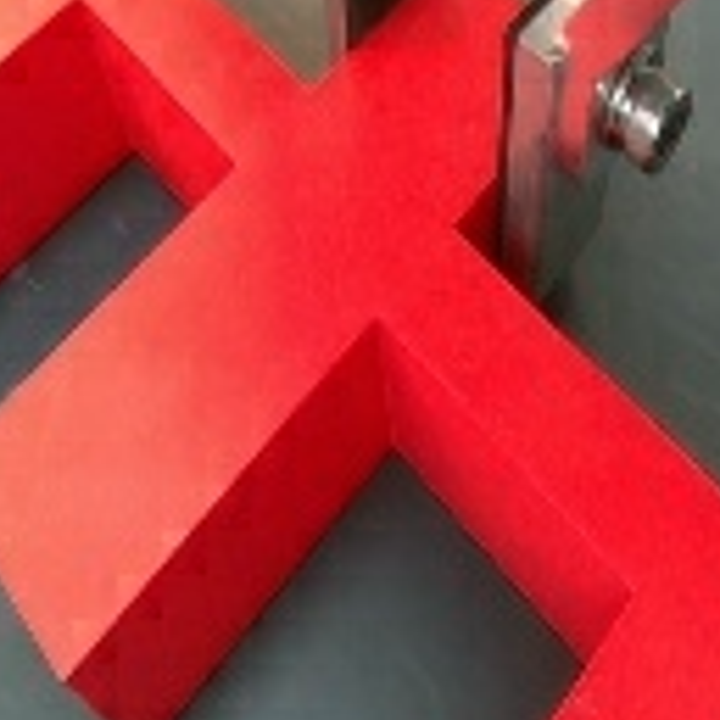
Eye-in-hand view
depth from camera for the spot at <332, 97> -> About 148 millimeters
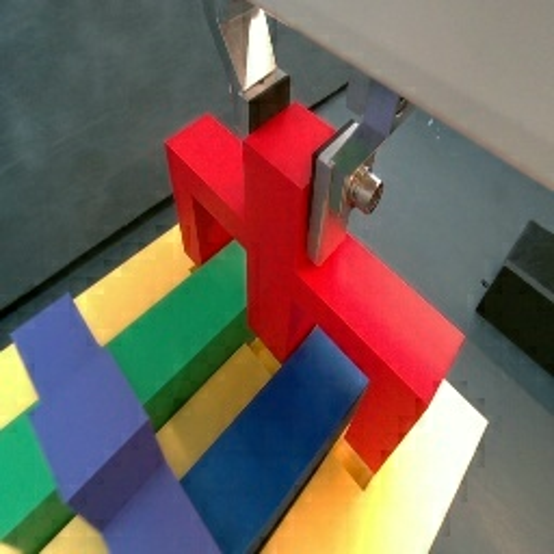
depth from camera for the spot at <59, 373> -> About 158 millimeters
